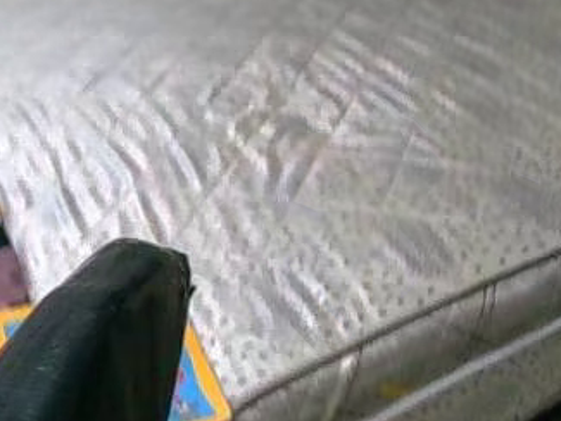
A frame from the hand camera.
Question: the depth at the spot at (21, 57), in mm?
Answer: Roughly 1101 mm.

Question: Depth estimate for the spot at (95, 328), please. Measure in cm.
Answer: Its depth is about 7 cm.

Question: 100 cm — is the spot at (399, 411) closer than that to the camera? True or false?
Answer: True.

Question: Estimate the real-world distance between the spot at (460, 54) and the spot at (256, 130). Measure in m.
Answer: Looks like 0.33 m.

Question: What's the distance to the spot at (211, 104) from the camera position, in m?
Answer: Roughly 0.93 m.

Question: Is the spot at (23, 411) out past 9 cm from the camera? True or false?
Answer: False.

